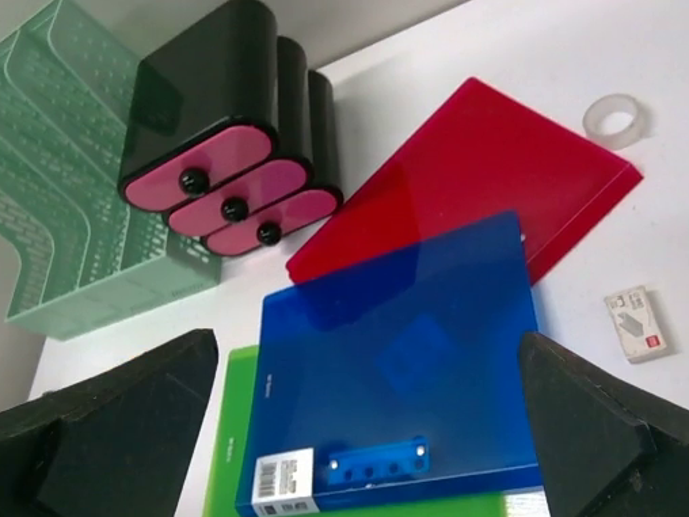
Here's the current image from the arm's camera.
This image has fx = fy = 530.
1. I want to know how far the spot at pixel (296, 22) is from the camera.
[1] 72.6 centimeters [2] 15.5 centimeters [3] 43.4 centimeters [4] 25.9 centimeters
[1]
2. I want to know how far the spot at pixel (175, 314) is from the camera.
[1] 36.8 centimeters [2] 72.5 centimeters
[2]
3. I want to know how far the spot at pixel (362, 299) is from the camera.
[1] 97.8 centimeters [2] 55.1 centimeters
[2]
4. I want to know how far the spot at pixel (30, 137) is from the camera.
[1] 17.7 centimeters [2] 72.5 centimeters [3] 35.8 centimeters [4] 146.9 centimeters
[2]
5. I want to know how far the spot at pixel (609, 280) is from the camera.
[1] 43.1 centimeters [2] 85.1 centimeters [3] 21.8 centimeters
[1]
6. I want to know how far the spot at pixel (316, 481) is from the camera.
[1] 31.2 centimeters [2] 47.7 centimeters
[2]
